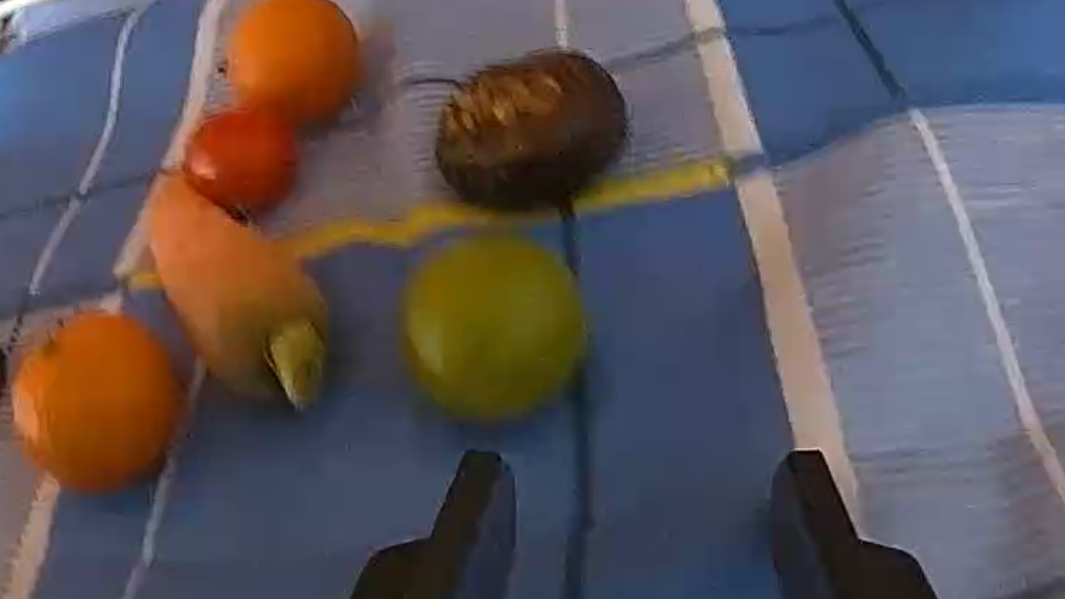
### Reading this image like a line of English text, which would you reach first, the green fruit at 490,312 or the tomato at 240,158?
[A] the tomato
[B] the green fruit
A

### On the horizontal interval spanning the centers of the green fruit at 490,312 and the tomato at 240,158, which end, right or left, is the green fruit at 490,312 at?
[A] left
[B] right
B

